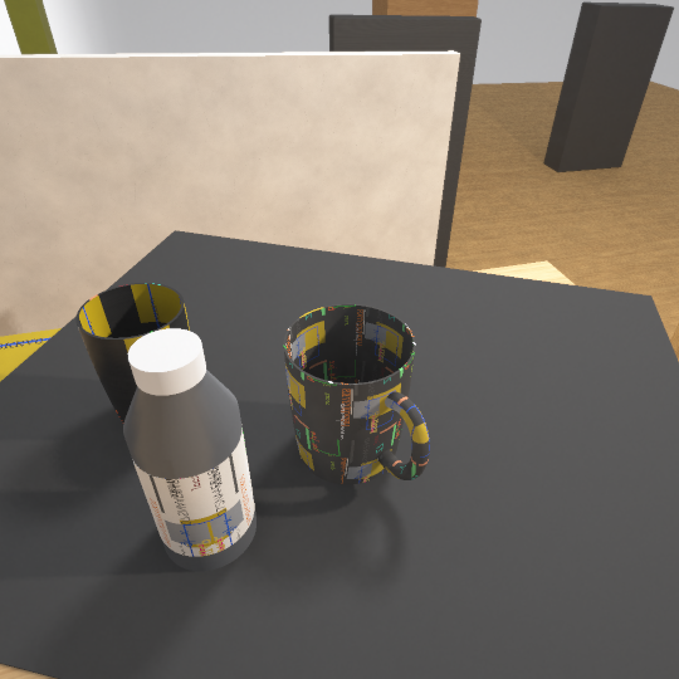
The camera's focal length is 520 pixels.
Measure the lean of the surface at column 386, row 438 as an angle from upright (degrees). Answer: 4
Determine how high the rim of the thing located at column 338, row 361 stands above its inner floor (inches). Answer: 3.3
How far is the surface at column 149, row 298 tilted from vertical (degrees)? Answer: 1
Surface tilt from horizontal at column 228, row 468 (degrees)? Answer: 90
